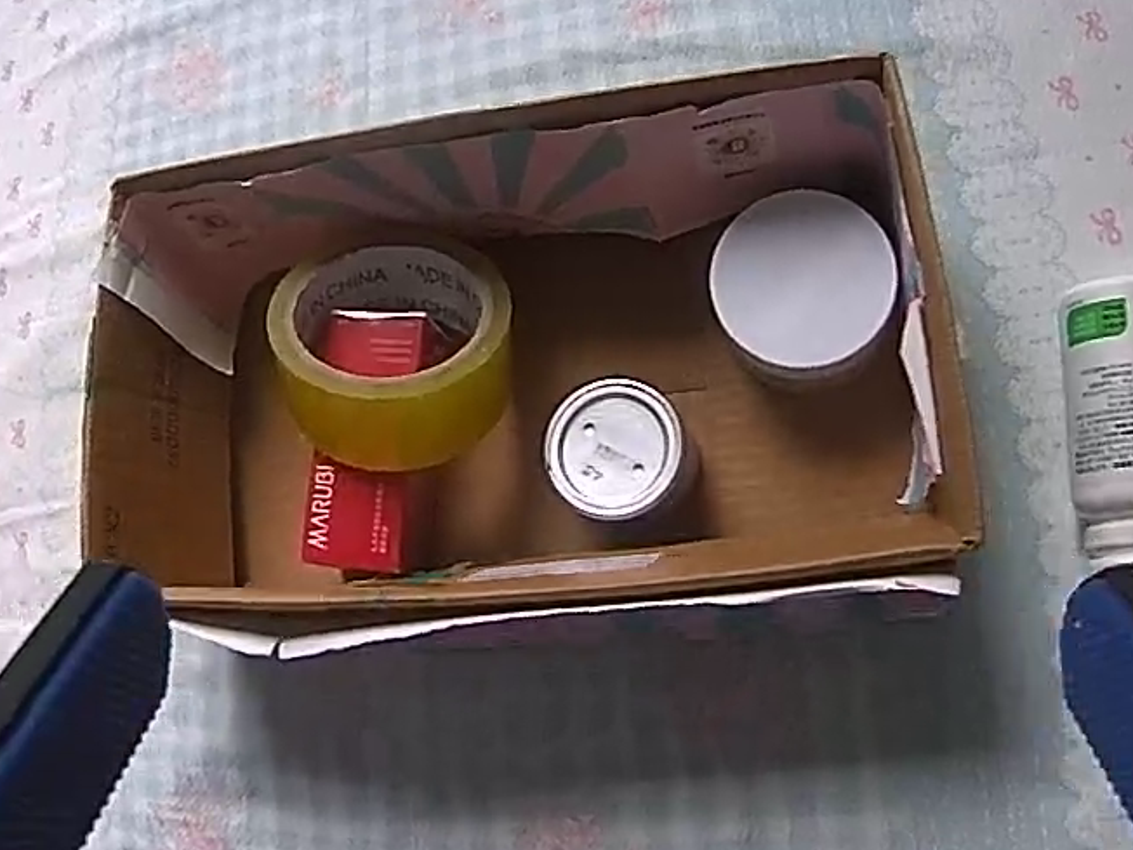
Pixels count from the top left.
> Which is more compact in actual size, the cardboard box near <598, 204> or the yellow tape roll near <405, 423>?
yellow tape roll
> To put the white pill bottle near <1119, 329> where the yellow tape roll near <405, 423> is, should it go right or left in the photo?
left
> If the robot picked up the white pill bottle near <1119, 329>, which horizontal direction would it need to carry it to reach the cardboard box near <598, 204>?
left
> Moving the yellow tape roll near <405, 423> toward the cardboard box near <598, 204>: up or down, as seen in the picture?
up
